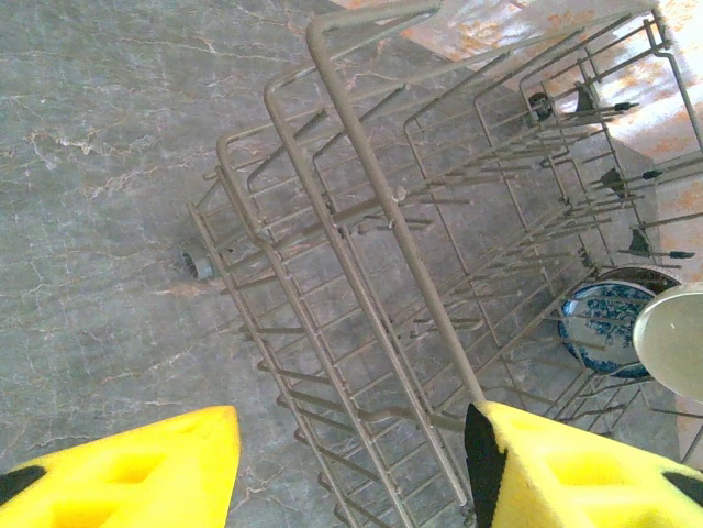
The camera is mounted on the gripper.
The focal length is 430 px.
Should the end effector go left or right so it's aligned with the cream-white round ceramic bowl near (667,334)? Format: JSON -> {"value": "right"}
How much approach distance remains between the fingertips and the cream-white round ceramic bowl near (667,334)? (Unit: millimetres) Format: JSON -> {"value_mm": 261}
